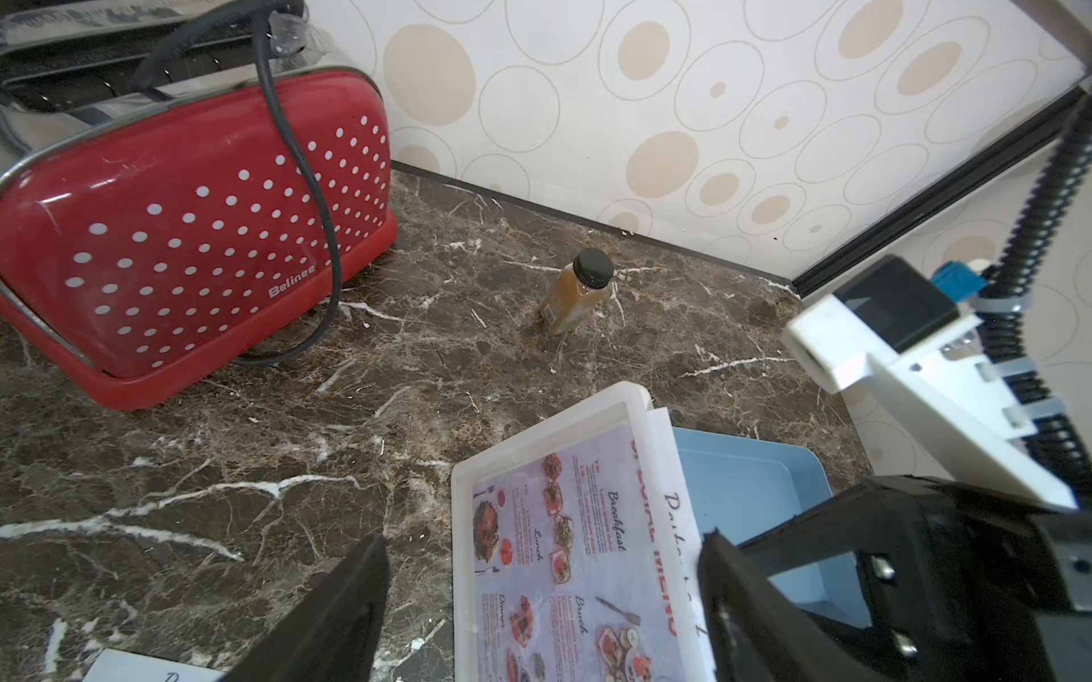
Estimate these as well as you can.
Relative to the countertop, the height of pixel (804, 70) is 0.261 meters.
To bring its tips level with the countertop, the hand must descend 0.271 meters.
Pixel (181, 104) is 0.194 meters above the countertop.
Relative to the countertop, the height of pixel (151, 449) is 0.000 meters.
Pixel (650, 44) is 0.216 meters above the countertop.
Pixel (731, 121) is 0.182 meters above the countertop.
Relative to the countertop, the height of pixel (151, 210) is 0.164 meters.
